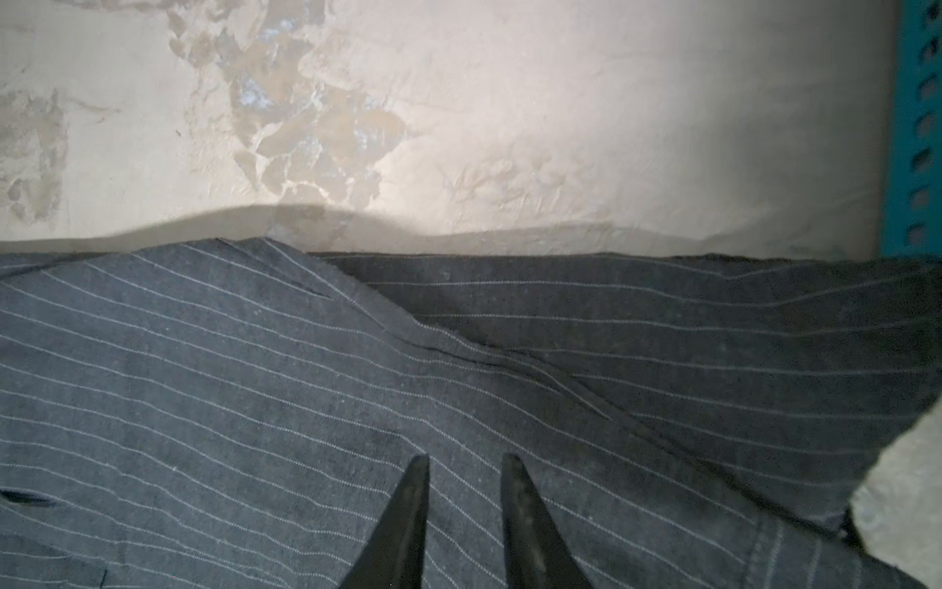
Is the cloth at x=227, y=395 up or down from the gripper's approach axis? down
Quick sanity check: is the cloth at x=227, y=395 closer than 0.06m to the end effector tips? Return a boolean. false
